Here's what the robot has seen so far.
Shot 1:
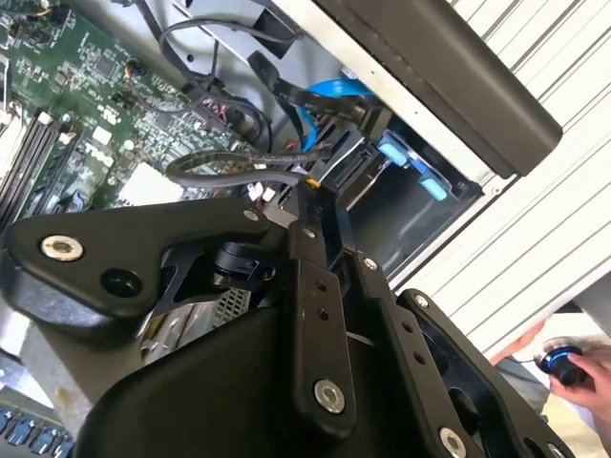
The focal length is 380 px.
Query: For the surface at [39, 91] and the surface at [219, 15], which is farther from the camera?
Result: surface at [39, 91]
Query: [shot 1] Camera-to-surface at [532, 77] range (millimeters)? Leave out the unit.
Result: 323
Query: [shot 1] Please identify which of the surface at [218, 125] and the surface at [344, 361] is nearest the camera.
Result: surface at [344, 361]
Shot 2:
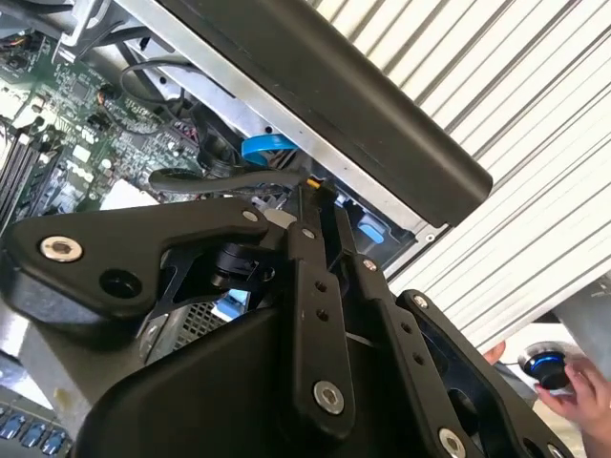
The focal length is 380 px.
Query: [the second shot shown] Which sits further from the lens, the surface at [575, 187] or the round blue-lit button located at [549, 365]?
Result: round blue-lit button located at [549, 365]
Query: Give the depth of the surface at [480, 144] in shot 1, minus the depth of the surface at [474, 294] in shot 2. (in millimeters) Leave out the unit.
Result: -244
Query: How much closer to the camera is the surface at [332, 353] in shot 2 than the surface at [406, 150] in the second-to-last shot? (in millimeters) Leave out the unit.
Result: 124
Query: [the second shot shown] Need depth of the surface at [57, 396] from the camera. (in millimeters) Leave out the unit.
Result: 63
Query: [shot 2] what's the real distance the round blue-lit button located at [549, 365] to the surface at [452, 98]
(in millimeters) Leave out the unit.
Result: 526
